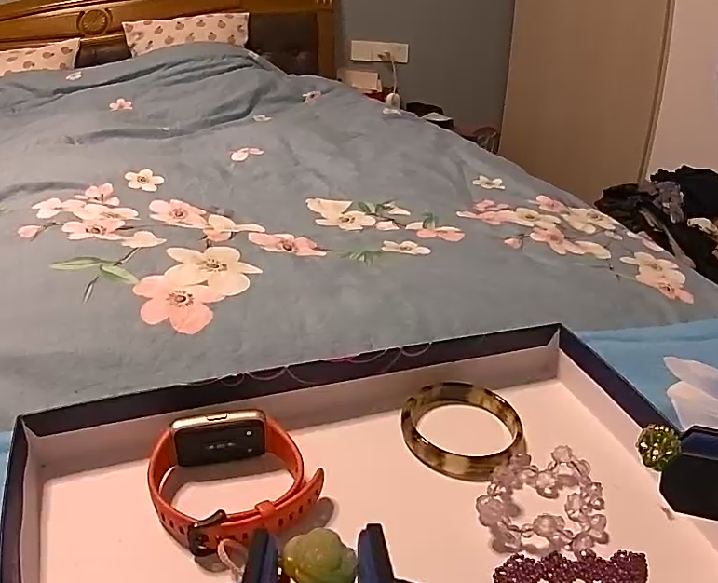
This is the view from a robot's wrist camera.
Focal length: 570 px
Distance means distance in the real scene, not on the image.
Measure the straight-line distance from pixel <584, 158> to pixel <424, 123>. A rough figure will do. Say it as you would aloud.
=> One thousand fifty-one millimetres
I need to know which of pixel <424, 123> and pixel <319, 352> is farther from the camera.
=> Pixel <424, 123>
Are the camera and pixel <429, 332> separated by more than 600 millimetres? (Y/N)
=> N
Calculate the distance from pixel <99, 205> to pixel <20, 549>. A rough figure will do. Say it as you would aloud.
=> Five hundred seventy-eight millimetres
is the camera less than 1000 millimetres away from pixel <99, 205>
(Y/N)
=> Y
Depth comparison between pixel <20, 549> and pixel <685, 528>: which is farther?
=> Pixel <685, 528>
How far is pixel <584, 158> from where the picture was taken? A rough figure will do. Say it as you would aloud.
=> Two thousand one hundred fifty-seven millimetres
